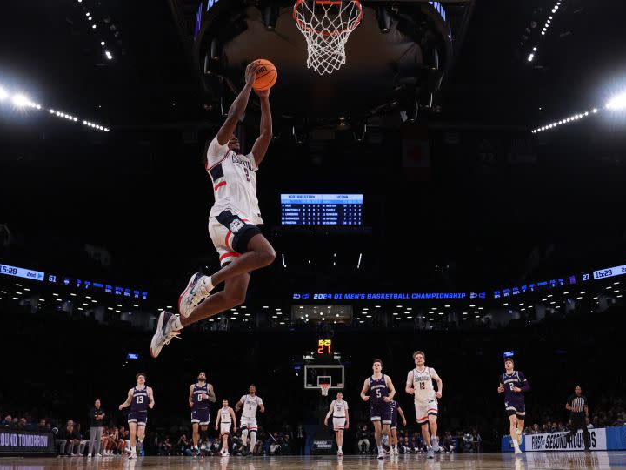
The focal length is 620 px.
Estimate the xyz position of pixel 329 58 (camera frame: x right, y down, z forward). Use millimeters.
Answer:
(351, -3829, 13428)

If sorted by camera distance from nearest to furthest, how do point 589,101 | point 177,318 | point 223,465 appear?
point 177,318 < point 223,465 < point 589,101

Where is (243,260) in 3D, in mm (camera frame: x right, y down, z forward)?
(-657, 242, 5801)

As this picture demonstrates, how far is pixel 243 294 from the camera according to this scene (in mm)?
6062

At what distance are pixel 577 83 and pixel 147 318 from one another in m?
25.6

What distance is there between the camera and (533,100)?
66.6ft

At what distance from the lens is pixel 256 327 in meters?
34.6

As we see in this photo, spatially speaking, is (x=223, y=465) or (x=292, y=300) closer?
(x=223, y=465)

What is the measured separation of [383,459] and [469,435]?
722 inches

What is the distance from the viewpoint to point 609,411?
2530 cm

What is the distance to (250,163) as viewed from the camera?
6684mm

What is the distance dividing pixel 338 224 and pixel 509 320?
15.6 metres

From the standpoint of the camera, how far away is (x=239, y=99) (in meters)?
6.13

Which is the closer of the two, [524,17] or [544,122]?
[524,17]

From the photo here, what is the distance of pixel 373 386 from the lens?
13922 mm

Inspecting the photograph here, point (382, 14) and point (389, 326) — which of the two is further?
point (389, 326)

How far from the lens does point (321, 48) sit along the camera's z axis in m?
11.4

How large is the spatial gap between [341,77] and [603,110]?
36.3 feet

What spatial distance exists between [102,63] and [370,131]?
8603mm

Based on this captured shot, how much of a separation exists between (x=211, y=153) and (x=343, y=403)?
12435 mm

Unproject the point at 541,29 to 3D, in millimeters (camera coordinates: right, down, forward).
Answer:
(5935, -5344, 16014)

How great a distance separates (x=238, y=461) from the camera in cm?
1105

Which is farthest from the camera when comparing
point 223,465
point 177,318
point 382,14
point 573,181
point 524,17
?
point 573,181
